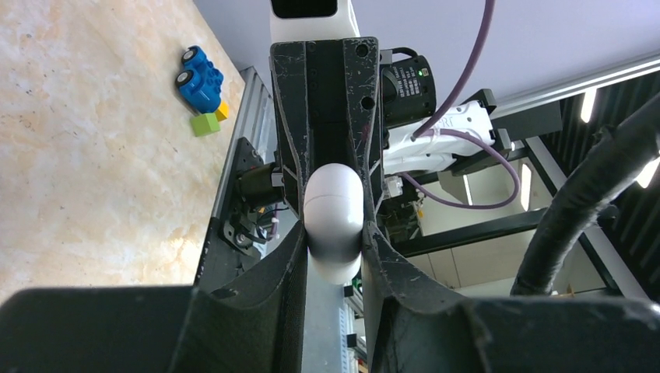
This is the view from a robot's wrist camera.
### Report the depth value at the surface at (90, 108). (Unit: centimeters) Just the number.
30.7

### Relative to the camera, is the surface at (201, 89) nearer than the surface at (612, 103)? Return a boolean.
True

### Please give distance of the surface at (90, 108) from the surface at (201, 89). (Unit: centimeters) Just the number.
15.0

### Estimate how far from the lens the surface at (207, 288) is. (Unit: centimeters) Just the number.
38.9

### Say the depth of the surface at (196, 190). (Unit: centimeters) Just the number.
42.2

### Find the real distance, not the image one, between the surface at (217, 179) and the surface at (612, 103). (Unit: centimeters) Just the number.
396.0

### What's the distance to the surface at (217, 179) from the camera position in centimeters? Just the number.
47.5

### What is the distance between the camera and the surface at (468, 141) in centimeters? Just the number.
43.4

